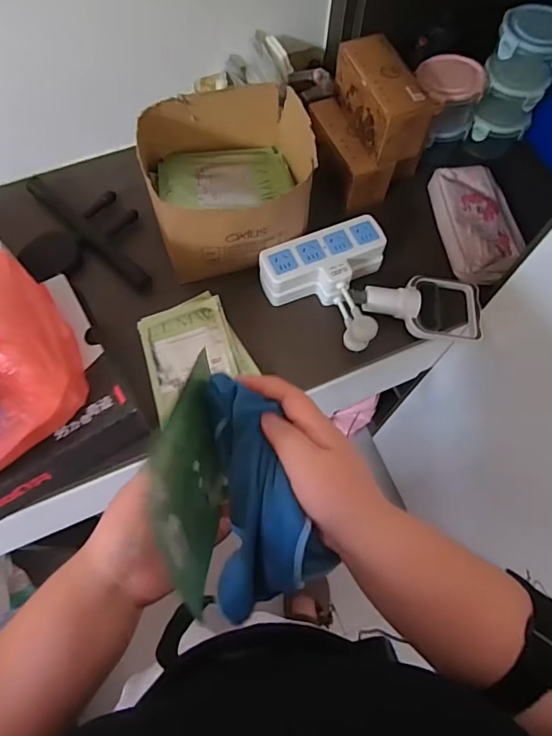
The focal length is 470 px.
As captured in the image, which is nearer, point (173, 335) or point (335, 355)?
point (173, 335)

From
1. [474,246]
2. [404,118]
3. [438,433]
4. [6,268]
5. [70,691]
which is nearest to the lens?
[70,691]

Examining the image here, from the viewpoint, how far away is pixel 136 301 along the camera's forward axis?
26.30 inches

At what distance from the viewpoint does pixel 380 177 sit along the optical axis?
0.700 metres

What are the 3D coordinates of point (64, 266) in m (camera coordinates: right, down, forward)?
(-0.317, -0.153, 0.687)

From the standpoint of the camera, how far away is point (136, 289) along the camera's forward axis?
2.199ft

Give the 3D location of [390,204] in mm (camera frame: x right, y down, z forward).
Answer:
(192, -275, 776)

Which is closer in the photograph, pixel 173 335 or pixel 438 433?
pixel 173 335

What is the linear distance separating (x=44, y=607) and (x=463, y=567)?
0.269 meters

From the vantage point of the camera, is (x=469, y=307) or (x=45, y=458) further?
(x=469, y=307)

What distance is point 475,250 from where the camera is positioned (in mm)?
681

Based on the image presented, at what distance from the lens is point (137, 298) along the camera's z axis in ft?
2.204

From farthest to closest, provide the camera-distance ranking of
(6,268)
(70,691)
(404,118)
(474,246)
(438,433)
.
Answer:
1. (438,433)
2. (474,246)
3. (404,118)
4. (6,268)
5. (70,691)

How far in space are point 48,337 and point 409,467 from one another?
856 mm

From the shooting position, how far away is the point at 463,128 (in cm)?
73.1

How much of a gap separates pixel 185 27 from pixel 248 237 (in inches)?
16.29

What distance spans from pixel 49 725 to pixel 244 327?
1.728 feet

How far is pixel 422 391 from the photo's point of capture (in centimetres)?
92.6

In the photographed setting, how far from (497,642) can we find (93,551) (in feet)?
0.852

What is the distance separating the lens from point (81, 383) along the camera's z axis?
1.624 ft

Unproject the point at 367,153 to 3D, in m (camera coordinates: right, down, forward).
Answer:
(0.134, -0.313, 0.671)

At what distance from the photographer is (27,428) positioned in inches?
17.37

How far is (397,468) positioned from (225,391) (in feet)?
3.107
